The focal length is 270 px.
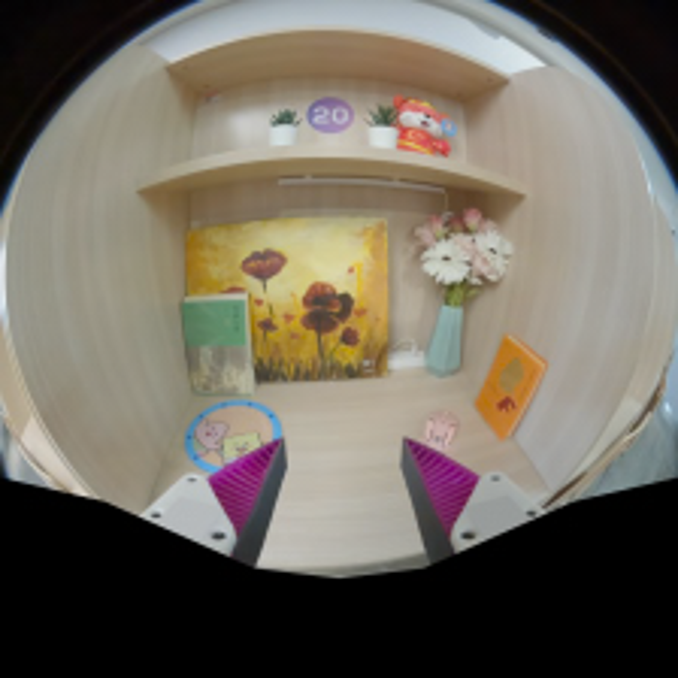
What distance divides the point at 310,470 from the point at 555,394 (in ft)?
1.556

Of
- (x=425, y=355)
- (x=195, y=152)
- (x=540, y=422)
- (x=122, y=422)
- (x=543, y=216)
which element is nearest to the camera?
(x=122, y=422)

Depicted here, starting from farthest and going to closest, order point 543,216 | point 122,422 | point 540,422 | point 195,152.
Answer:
1. point 195,152
2. point 540,422
3. point 543,216
4. point 122,422

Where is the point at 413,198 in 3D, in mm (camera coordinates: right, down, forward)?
(189, -358, 593)

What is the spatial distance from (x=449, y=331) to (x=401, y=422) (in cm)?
24.8

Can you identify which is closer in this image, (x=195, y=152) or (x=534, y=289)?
(x=534, y=289)

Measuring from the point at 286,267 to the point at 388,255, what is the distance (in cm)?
26.6

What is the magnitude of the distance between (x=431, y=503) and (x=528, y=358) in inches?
18.04

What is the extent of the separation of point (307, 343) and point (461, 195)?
57.7 cm

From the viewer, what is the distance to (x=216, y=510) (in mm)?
74

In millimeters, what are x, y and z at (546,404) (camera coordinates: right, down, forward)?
(395, 126, 376)

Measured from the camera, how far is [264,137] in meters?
0.481

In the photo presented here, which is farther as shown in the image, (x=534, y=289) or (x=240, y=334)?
(x=240, y=334)

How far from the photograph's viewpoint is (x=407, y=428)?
521mm

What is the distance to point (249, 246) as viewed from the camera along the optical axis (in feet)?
1.857

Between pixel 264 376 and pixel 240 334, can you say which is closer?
pixel 240 334

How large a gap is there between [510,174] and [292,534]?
79.8cm

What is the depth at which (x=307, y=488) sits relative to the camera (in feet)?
1.291

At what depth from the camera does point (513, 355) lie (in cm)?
45.1

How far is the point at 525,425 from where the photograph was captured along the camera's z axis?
43.2cm

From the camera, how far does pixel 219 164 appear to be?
0.315 metres

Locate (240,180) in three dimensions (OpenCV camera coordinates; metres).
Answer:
(-0.222, -0.355, 0.487)

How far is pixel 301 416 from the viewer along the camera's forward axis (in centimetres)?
55.8
